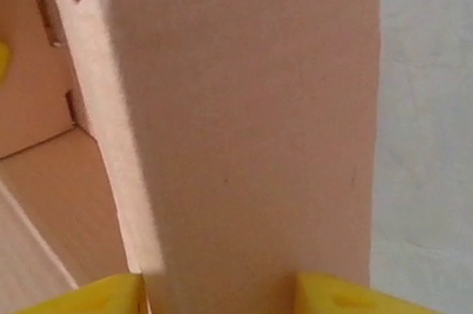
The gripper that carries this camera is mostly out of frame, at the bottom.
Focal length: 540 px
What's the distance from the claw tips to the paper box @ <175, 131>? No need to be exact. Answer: 0.04 metres
